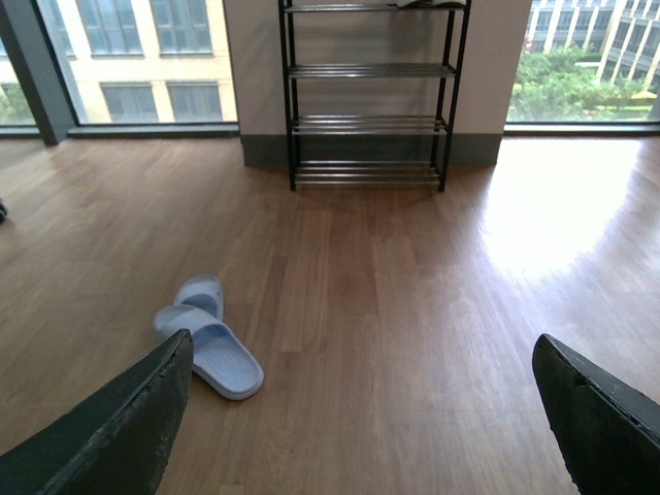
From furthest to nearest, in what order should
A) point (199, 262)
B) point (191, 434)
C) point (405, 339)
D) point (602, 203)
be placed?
point (602, 203), point (199, 262), point (405, 339), point (191, 434)

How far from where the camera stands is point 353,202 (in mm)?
1314

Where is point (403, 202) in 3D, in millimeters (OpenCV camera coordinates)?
(234, -159, 1310)

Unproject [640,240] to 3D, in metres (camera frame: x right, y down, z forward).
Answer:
(0.839, -0.032, 1.098)

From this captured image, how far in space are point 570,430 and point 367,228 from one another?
1096 mm

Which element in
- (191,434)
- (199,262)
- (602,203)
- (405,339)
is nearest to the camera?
(191,434)

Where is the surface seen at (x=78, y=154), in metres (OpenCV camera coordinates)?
(-1.074, -0.420, 1.739)

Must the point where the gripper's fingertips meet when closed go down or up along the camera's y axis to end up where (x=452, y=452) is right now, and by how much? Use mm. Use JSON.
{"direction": "down", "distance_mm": 274}

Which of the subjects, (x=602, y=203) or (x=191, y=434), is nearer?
(x=191, y=434)

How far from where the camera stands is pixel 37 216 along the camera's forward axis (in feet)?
4.104

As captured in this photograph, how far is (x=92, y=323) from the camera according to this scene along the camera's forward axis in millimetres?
845

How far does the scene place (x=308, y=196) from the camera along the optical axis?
53.32 inches

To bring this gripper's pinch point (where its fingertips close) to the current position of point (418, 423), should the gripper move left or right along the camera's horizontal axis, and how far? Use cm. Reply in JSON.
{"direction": "right", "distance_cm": 13.1}

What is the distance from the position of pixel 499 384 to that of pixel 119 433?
0.744 m

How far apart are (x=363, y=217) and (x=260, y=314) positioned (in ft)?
1.635

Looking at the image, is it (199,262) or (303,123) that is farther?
(303,123)

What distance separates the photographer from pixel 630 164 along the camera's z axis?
5.116ft

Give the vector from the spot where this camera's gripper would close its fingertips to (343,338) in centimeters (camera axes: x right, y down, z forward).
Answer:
(1.9, 14.6, 70.3)

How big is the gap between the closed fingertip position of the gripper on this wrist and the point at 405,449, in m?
0.588

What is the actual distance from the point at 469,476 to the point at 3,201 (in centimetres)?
156.4

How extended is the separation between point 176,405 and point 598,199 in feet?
5.030

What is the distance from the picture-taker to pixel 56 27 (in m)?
1.661

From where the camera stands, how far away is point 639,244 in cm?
108.2

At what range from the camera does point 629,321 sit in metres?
0.832

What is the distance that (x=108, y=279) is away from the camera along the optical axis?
3.182 ft

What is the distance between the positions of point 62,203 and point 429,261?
117.5 centimetres
